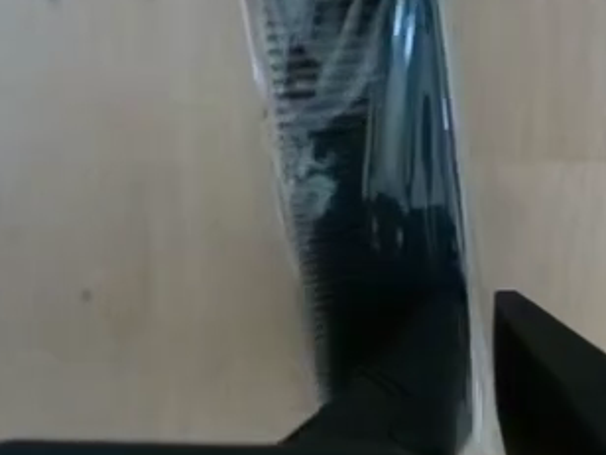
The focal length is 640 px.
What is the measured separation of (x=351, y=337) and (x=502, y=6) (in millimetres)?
65

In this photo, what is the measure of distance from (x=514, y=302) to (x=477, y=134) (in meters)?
0.03

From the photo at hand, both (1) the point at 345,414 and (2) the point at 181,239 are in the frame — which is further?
(2) the point at 181,239

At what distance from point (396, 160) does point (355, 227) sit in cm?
1.3

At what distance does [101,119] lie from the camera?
0.345 ft

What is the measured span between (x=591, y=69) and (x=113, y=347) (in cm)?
9.9

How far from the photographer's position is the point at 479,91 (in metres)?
0.11

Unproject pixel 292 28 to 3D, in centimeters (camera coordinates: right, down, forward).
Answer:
(-0.1, -3.0, 9.8)

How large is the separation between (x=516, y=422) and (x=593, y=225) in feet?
0.17

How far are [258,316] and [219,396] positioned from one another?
0.01m

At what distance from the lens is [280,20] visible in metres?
0.10

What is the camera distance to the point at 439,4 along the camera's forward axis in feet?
0.36

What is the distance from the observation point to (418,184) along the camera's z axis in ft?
0.34

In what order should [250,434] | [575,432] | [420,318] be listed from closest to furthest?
1. [575,432]
2. [420,318]
3. [250,434]

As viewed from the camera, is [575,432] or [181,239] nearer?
[575,432]

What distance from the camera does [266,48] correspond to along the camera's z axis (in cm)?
10.1

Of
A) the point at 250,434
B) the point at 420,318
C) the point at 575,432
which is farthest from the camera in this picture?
the point at 250,434

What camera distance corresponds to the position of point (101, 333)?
0.11m

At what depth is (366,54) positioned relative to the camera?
0.10 metres

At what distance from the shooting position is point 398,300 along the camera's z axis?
10.3 centimetres

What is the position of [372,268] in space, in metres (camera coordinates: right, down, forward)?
(0.011, 0.007, 0.103)

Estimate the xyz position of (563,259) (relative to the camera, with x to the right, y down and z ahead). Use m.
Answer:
(0.051, 0.006, 0.118)
